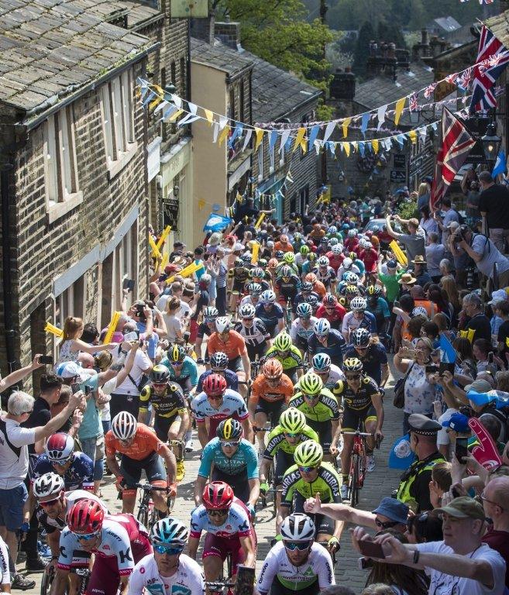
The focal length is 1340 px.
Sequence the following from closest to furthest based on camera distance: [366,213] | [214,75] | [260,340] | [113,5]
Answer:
[260,340], [113,5], [214,75], [366,213]

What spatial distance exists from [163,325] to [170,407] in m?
4.41

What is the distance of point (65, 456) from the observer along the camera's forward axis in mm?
11359

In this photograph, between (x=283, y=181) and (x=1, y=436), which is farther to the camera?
(x=283, y=181)

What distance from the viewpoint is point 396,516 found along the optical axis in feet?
29.1

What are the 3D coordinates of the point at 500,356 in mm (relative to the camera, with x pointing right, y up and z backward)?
(2631, -635, -14312)

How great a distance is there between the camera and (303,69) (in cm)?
6262

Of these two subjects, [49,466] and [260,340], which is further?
[260,340]

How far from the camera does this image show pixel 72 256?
62.8 ft

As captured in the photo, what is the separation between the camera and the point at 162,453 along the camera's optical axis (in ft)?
42.5

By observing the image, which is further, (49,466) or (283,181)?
(283,181)

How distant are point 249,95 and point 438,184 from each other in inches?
898

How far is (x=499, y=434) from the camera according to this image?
10578 mm

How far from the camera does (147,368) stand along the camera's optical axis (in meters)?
15.7

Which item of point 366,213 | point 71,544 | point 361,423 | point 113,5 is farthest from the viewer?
point 366,213

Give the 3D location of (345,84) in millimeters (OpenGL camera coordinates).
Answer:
(4576, 10683, -66875)

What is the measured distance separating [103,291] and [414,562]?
16428mm

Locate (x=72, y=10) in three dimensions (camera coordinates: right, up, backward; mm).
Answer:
(-2993, 4719, -21969)

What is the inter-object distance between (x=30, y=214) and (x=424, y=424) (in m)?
7.21

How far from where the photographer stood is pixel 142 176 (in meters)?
26.4

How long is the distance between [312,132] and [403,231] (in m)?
4.59

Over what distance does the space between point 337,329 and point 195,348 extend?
85.2 inches

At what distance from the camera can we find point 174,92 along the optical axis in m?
33.6
